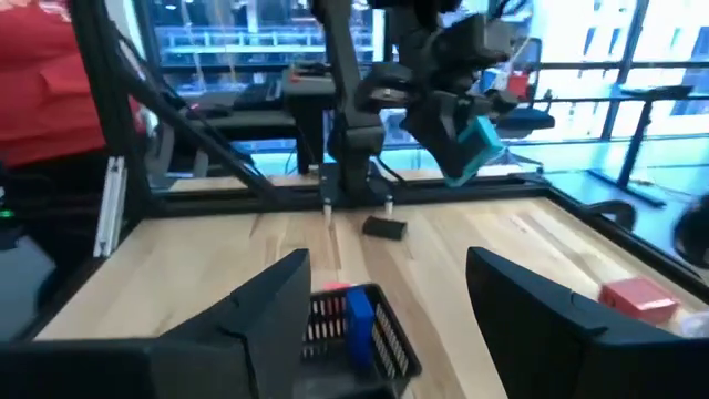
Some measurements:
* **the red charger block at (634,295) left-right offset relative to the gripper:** right 27.7 centimetres
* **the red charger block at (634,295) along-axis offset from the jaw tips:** 22.1 centimetres
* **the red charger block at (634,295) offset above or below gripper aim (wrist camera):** down 17.1 centimetres
